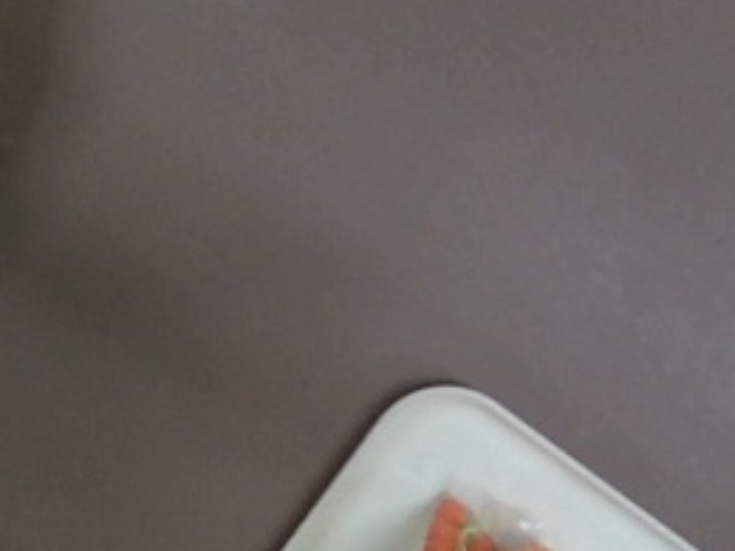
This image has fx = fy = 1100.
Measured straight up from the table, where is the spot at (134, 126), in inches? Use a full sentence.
Measured up from the table, the spot at (134, 126) is at 0.0 in.
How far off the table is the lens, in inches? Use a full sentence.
The camera is 17.7 in above the table.
